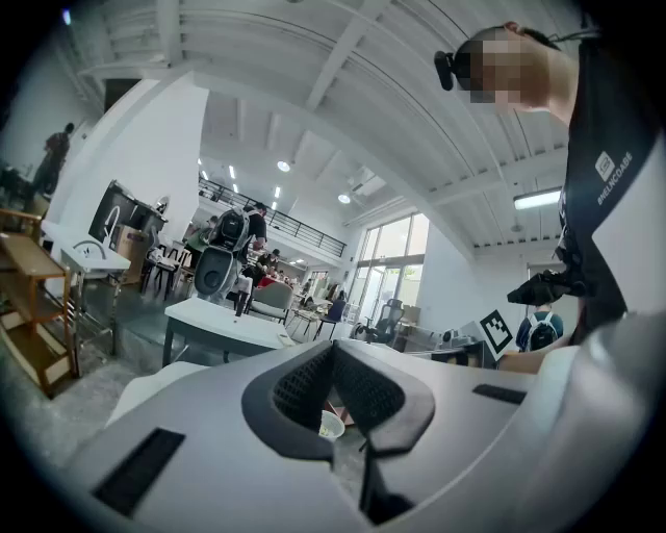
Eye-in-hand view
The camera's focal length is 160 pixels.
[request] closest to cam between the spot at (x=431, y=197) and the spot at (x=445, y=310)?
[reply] the spot at (x=431, y=197)
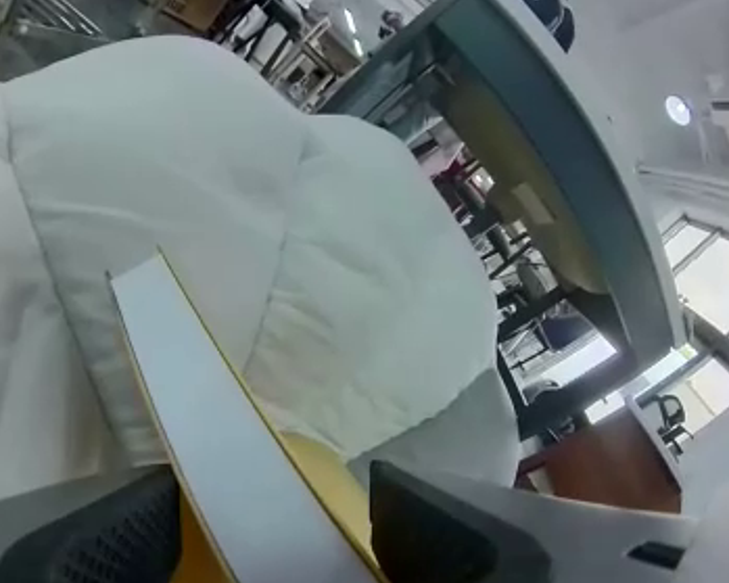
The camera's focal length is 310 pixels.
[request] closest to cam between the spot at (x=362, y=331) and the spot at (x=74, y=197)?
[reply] the spot at (x=74, y=197)
